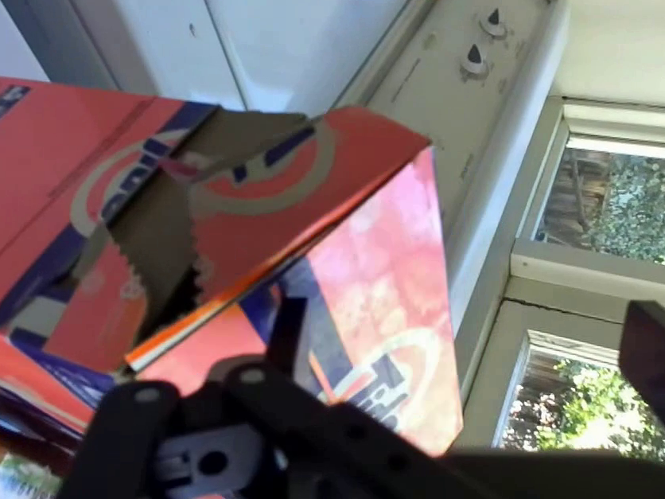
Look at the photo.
Input: In three-dimensional space, how far apart are the point at <626, 130> and the point at <495, 251>?
Output: 41.9 cm
Input: quick check: the point at <550, 29> or the point at <626, 130> closer to cam?
Output: the point at <550, 29>
Input: Tell me: the point at <495, 251> or the point at <176, 118>, which is nearer the camera?
Output: the point at <176, 118>
Input: What distance is the point at <130, 115> from the camera at?
Output: 20.6 cm
Input: Tell me how far into the scene the point at <478, 93> sits, measured from the camera.
Output: 75.5 cm
Input: please estimate depth for the point at <488, 152>
Output: 70.3 cm
Input: Tell me how far it is between the point at <488, 152> and the point at <550, 29>.
Output: 30.9 cm
